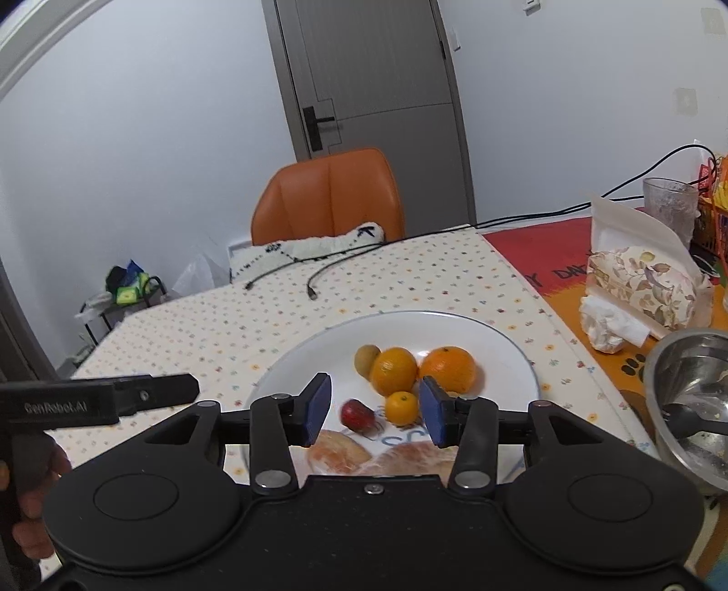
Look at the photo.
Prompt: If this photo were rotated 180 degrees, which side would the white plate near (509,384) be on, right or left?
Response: left

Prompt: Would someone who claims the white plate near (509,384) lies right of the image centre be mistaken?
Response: no

